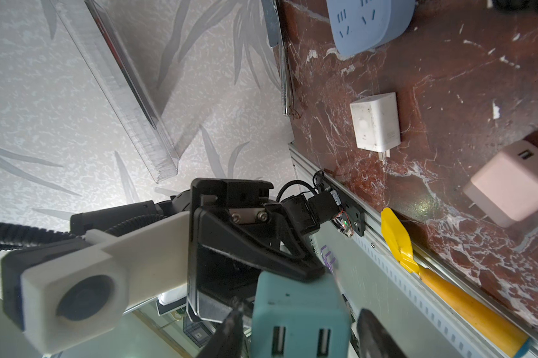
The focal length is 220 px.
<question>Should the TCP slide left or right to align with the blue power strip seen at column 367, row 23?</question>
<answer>Right</answer>
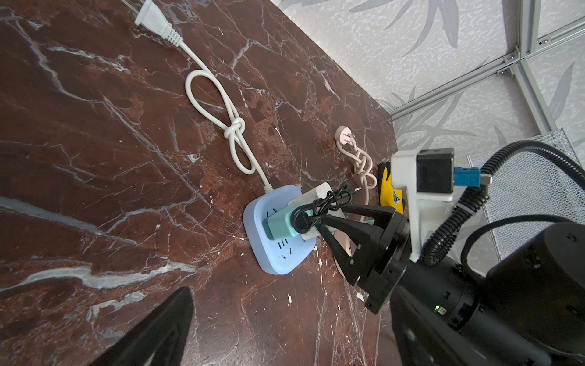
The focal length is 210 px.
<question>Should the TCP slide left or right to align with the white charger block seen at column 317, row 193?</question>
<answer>Right</answer>
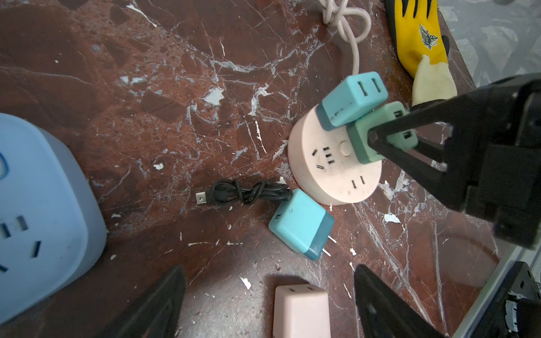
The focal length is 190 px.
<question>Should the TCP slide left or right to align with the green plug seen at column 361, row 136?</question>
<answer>Right</answer>
